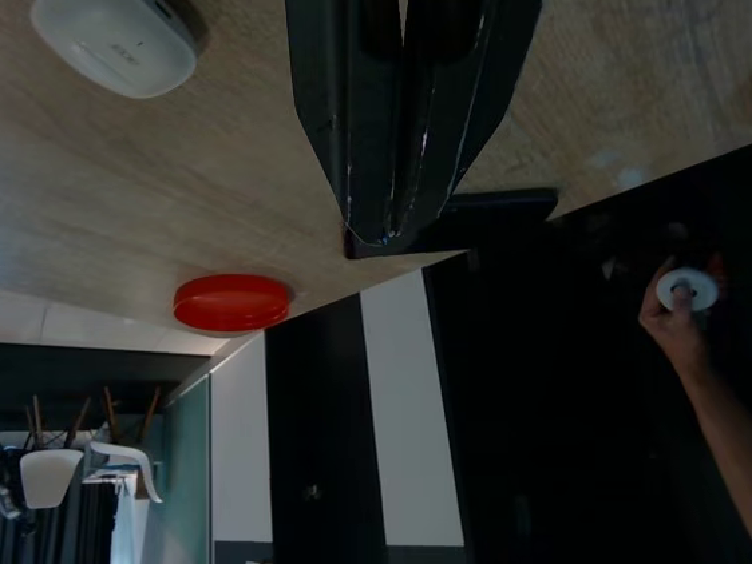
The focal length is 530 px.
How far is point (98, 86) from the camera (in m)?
0.248
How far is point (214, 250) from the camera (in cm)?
44.3
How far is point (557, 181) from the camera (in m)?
0.375
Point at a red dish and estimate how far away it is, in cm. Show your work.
Pixel: (230, 301)
Opposite edges: (173, 304), (289, 304)
Apparent span = 289 − 173 = 116 px
Real span ≈ 12.0 cm
Depth = focal length × real span / apparent span = 530 × 12.0 / 116 = 54.8 cm
